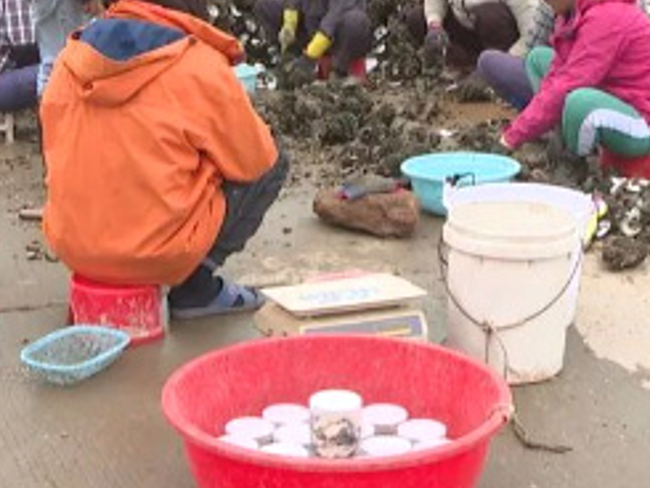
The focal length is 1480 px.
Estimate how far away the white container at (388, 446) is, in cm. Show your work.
Opposite edges: (359, 448), (412, 445)
True size ≈ 11.2 cm
Size in the image = √((412 − 359)² + (448 − 445)²) = 53 px
Distance from the camera = focal length × true size ÷ size in the image = 1480 × 11.2 ÷ 53 = 312.8 cm
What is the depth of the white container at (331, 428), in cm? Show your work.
Opposite edges: (335, 388), (335, 458)
True size ≈ 14.9 cm
Size in the image = 458 − 388 = 70 px
Distance from the camera = focal length × true size ÷ size in the image = 1480 × 14.9 ÷ 70 = 315.0 cm
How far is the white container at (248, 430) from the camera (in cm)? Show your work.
Opposite edges: (223, 428), (273, 433)
True size ≈ 10.9 cm
Size in the image = √((273 − 223)² + (433 − 428)²) = 50 px
Distance from the camera = focal length × true size ÷ size in the image = 1480 × 10.9 ÷ 50 = 322.6 cm
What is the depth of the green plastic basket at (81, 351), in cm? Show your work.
Opposite edges: (26, 370), (129, 335)
True size ≈ 28.2 cm
Size in the image = √((129 − 26)² + (370 − 335)²) = 109 px
Distance from the camera = focal length × true size ÷ size in the image = 1480 × 28.2 ÷ 109 = 382.9 cm
